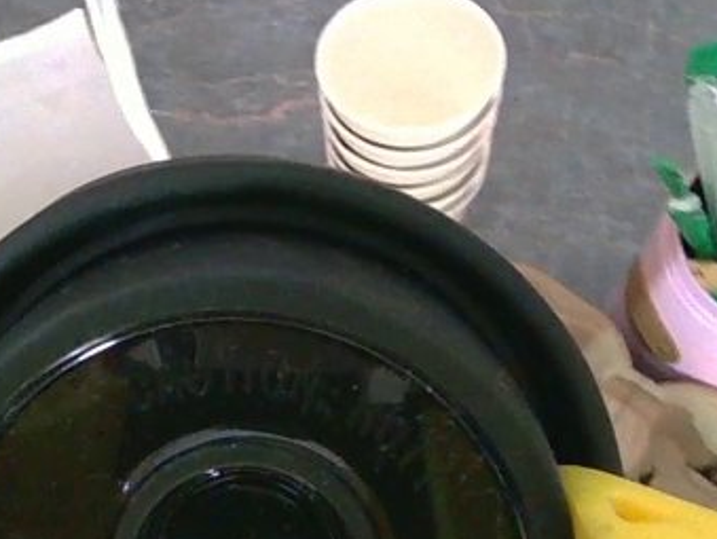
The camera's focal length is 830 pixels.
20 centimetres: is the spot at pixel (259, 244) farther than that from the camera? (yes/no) No
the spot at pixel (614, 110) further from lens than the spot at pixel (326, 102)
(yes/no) Yes
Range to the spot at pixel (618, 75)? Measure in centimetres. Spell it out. Sixty-one centimetres
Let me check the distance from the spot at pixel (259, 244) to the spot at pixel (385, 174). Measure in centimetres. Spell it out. Thirty-three centimetres
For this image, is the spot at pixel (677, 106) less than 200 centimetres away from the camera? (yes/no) Yes
